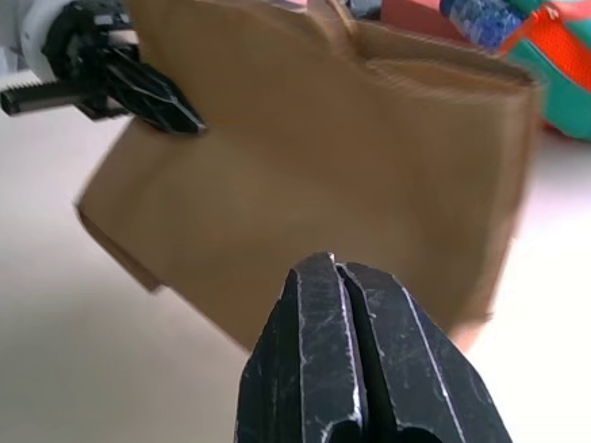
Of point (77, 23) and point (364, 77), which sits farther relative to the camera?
point (77, 23)

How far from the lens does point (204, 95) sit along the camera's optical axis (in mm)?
247

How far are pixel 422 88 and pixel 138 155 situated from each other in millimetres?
157

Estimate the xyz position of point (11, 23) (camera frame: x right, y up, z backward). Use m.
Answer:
(-0.169, 0.118, -0.312)

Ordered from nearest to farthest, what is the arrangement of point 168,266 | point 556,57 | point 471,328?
point 471,328 < point 168,266 < point 556,57

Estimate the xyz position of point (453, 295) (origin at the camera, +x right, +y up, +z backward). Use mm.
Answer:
(50, -24, -170)

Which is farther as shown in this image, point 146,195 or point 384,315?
point 146,195

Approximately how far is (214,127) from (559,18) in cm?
35.8

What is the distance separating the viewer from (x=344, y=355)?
6.5 cm

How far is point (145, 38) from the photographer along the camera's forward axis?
254 millimetres

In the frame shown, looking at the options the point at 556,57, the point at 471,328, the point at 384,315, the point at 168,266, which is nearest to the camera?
the point at 384,315

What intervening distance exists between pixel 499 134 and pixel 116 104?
0.206 meters

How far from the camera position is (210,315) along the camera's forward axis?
0.217m

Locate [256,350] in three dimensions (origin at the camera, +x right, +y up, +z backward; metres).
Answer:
(-0.005, -0.017, -0.072)

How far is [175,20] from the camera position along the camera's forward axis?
0.771 ft

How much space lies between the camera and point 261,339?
2.89 inches

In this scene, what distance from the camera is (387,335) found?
0.069m

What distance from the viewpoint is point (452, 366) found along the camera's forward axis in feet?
0.219

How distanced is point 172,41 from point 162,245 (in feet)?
0.310

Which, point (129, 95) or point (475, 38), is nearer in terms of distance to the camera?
point (129, 95)

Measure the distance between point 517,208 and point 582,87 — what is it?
1.070 feet

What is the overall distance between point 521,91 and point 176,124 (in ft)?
0.525

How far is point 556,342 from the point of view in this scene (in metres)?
0.312
